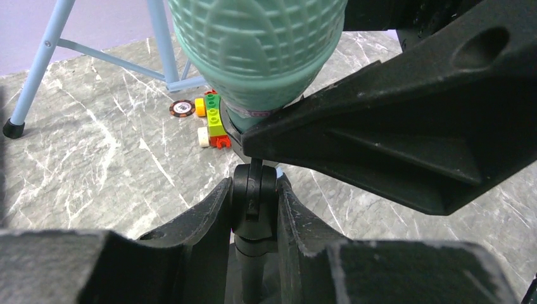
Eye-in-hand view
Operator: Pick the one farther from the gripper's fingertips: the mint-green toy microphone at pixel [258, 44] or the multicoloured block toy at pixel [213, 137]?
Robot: the multicoloured block toy
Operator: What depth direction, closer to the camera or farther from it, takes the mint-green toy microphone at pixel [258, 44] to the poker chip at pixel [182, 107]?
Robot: farther
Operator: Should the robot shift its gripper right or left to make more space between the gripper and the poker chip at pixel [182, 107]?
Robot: right
